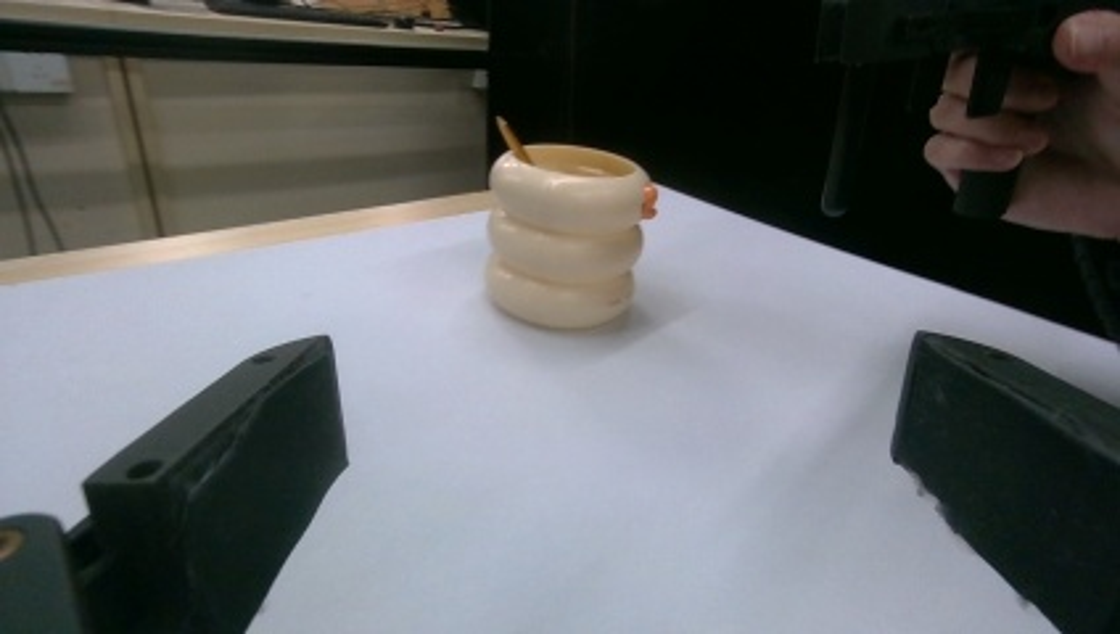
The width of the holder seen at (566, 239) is 9.3 centimeters.
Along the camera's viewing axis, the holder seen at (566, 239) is 33.6 centimeters out.
